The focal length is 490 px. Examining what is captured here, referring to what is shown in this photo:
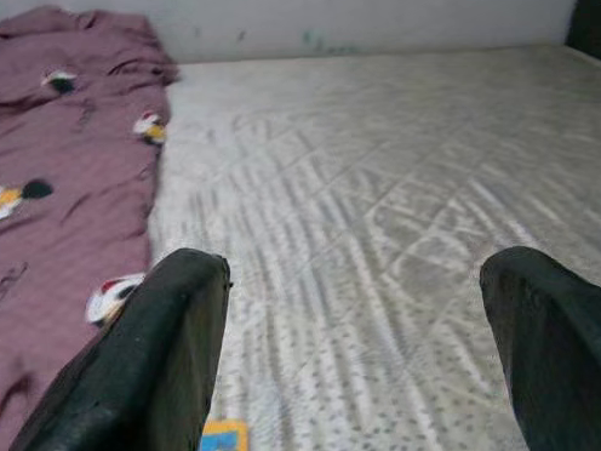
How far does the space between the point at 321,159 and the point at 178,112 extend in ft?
1.225

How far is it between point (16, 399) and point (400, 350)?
38.2 cm

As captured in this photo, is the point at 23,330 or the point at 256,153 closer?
the point at 23,330

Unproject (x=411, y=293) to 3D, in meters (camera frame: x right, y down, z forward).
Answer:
(0.142, 0.087, 0.624)

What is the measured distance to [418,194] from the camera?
32.16 inches

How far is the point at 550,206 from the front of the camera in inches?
31.18

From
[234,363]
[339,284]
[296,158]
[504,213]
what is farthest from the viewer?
[296,158]

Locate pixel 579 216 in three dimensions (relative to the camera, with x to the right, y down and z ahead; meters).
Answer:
(0.444, -0.014, 0.769)

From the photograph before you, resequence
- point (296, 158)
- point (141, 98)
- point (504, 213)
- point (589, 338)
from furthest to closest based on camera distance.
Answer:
point (141, 98) → point (296, 158) → point (504, 213) → point (589, 338)

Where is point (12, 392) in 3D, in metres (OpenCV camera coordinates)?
(-0.265, 0.154, 0.467)

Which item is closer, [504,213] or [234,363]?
[234,363]

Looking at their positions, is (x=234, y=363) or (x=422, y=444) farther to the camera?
(x=234, y=363)

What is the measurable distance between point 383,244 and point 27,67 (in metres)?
0.893

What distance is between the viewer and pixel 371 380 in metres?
0.517

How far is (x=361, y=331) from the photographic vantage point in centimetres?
57.3

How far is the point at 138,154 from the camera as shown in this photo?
88.9cm

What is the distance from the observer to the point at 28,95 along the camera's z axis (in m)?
1.032

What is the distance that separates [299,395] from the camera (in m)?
0.505

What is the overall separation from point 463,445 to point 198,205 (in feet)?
1.698

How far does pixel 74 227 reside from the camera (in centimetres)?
72.3

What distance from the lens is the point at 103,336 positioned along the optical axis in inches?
2.75

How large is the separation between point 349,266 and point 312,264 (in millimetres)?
51

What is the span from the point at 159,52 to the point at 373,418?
1051 mm
